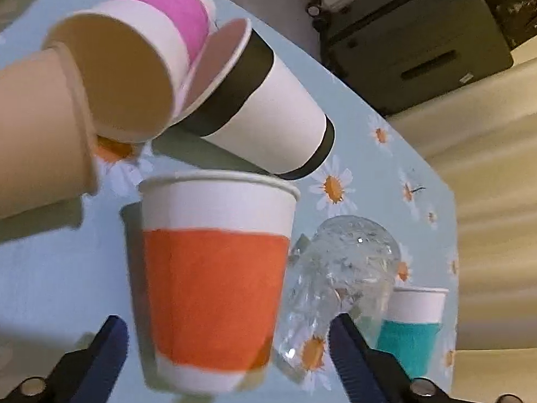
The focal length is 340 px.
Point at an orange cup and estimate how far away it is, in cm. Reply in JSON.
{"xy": [216, 237], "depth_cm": 13.2}
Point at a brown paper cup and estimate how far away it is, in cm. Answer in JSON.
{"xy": [7, 144], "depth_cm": 9.2}
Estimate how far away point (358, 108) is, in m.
0.335
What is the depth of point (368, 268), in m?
0.204
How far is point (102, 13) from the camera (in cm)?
10.5
